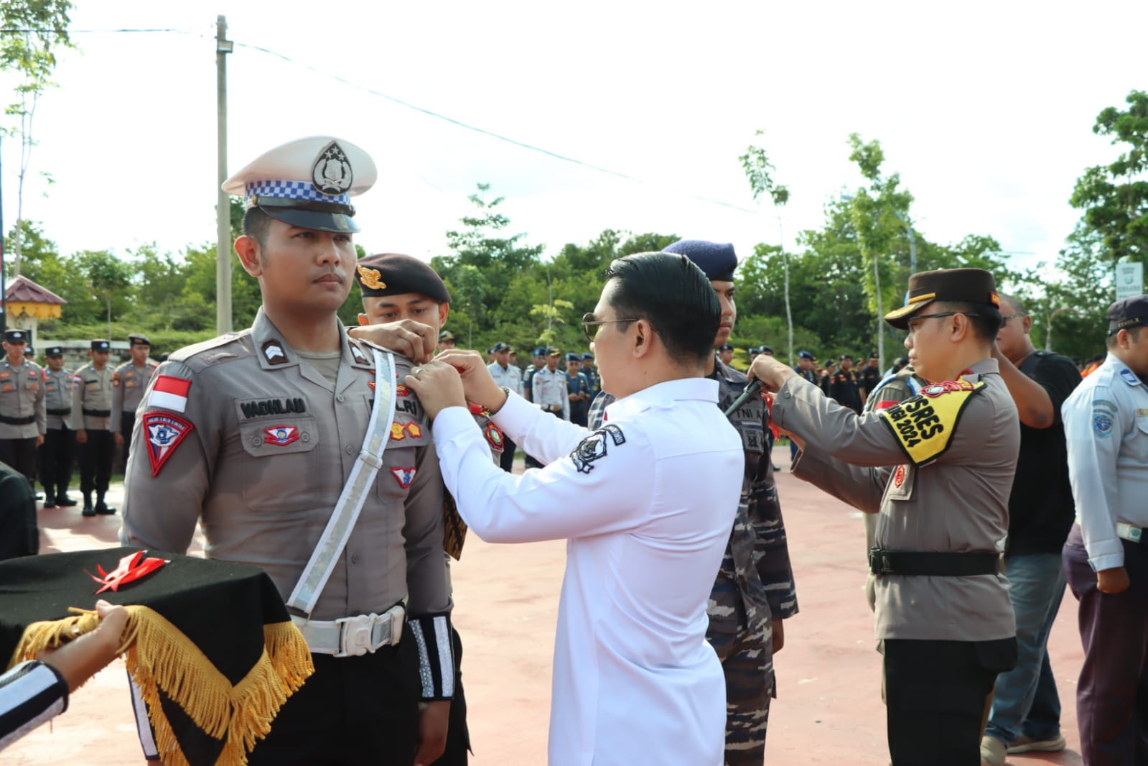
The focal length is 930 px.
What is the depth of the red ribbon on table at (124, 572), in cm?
149.4
